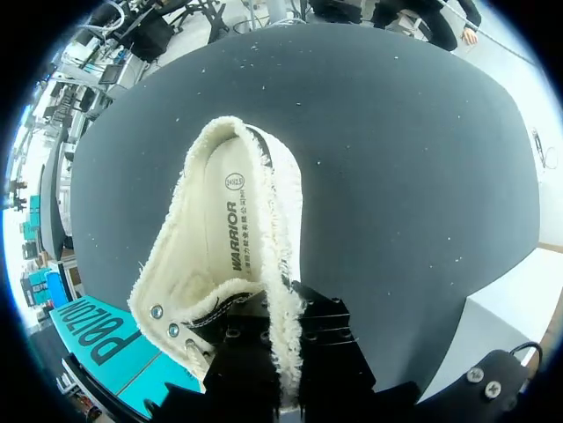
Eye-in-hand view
The spot at pixel [307, 118] has a depth from the camera of 0.150 m.
The spot at pixel [226, 107] has a depth from the camera of 0.155 m.
The spot at pixel [308, 87] has a depth from the camera of 0.147 m.
The spot at pixel [367, 256] has a depth from the camera of 0.153 m.
The spot at pixel [407, 303] has a depth from the camera of 0.152 m.
The spot at pixel [298, 154] has a depth from the camera of 0.153 m.
